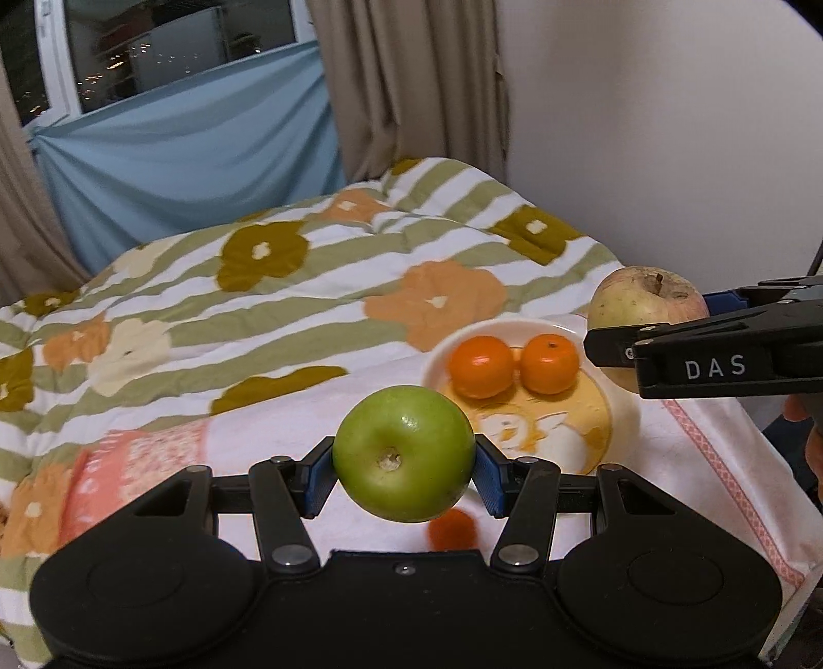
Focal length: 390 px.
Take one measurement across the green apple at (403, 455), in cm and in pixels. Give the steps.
Actual span: about 4.7 cm
Edge pixels: (378, 516), (431, 389)
Span in the image = sqrt((431 - 378)^2 + (516 - 389)^2) = 138 px
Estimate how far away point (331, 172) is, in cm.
135.8
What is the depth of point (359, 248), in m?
0.834
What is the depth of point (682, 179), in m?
0.682
